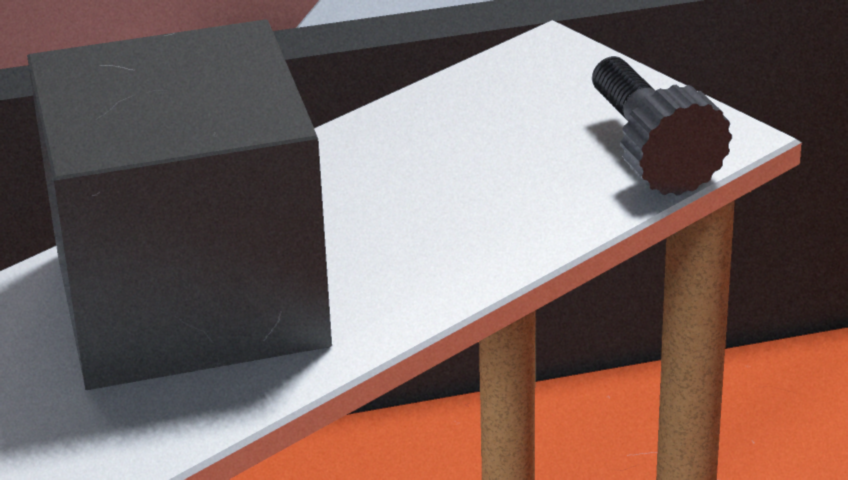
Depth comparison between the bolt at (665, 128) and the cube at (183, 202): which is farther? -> bolt
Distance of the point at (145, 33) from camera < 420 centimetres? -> yes
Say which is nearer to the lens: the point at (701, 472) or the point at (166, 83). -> point at (166, 83)
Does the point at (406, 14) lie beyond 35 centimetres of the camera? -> yes
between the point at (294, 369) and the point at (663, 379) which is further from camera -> point at (663, 379)
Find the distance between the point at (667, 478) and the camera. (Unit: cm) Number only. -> 54.3
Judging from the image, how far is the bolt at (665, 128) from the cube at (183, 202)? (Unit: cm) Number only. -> 12.0
